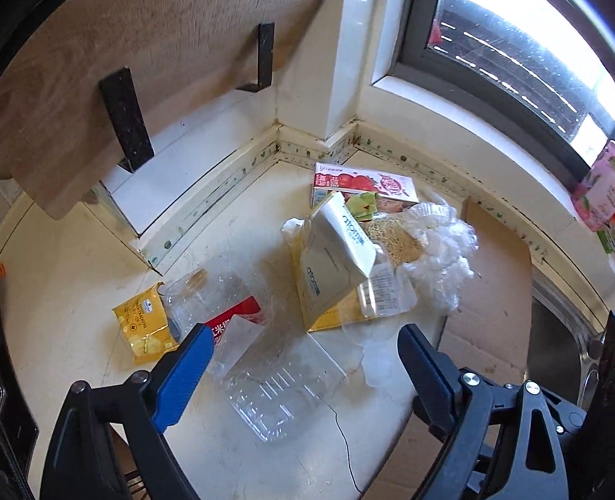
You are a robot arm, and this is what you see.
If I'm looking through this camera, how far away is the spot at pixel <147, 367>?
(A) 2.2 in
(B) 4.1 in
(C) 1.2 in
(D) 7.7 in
(D) 7.7 in
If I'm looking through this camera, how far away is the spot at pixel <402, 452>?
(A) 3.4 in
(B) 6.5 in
(B) 6.5 in
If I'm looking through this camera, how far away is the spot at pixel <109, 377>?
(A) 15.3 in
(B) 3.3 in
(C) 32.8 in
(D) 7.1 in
(D) 7.1 in
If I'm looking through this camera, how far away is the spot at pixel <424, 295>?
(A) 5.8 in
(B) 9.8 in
(B) 9.8 in
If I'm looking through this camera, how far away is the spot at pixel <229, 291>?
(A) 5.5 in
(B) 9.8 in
(B) 9.8 in
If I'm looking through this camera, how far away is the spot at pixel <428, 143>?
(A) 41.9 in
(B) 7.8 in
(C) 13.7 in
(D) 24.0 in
(C) 13.7 in
